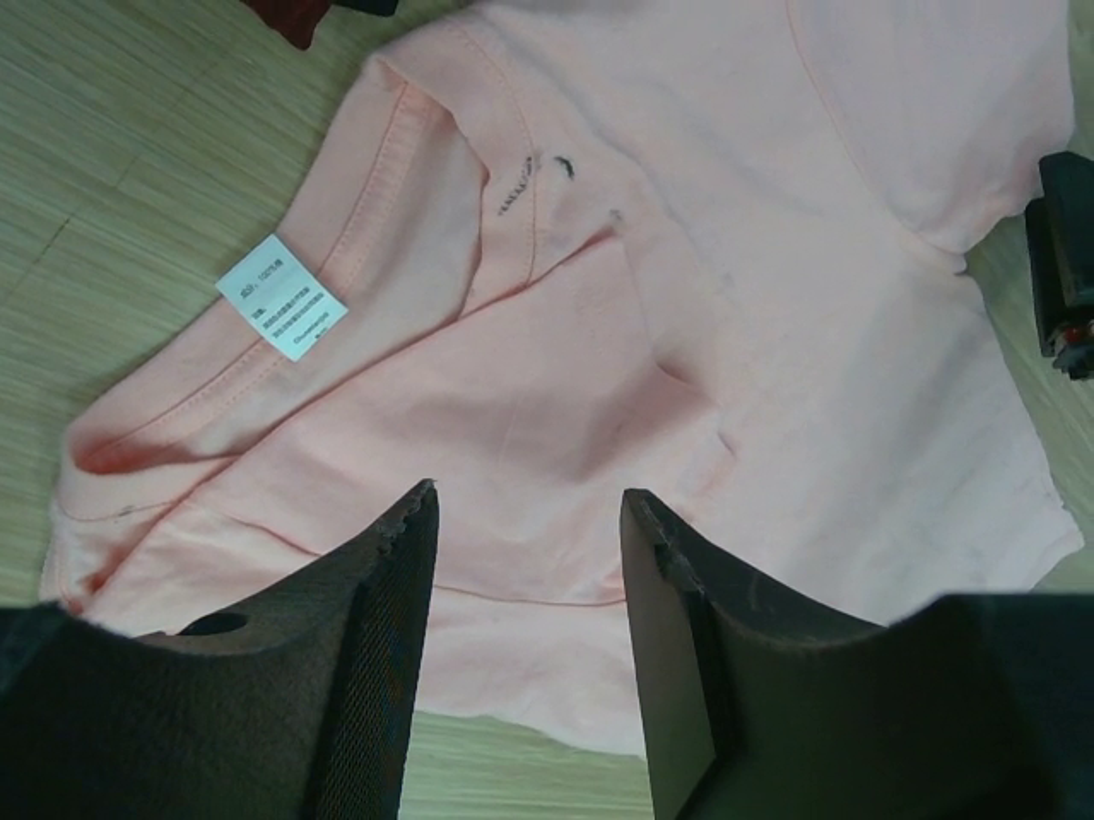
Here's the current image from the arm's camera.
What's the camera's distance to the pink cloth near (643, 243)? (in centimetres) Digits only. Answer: 27.1
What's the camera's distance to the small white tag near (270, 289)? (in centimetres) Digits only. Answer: 21.1
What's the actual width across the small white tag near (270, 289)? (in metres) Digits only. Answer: 0.033
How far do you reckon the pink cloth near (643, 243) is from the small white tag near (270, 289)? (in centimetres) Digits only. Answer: 14.3
